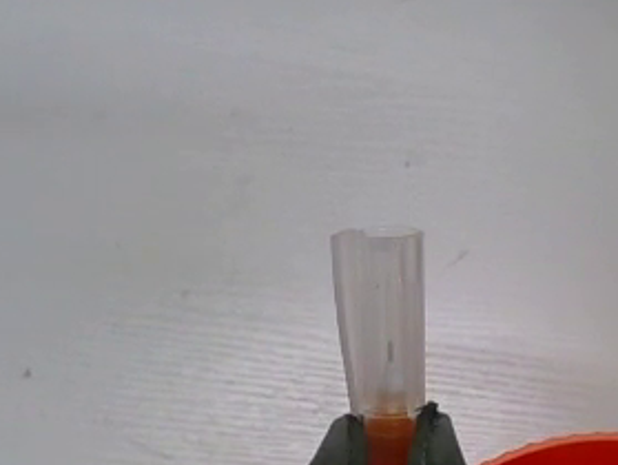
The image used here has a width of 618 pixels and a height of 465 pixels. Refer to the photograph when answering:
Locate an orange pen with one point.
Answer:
(377, 317)

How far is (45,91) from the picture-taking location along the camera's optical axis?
0.330 meters

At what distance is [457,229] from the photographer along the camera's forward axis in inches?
12.55

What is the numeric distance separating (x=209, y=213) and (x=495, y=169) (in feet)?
0.351

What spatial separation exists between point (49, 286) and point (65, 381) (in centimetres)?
3.3

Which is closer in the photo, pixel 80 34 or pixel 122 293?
pixel 122 293

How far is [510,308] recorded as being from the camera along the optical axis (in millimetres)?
307

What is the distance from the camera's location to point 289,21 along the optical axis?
0.350 m

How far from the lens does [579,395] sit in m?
0.296

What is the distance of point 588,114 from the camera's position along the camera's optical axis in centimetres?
34.4

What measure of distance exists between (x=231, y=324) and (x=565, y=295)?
0.120m

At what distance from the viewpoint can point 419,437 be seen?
12.6 cm

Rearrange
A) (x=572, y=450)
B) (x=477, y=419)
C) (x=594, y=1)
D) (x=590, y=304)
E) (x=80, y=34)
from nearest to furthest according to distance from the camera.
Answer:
(x=572, y=450), (x=477, y=419), (x=590, y=304), (x=80, y=34), (x=594, y=1)

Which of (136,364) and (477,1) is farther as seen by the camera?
(477,1)

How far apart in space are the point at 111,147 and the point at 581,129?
177 millimetres

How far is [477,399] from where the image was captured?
0.293m

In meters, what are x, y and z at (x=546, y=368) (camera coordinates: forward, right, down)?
(0.299, 0.084, 0.048)

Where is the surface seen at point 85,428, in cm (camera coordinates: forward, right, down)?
(28.1, -7.0, 6.2)
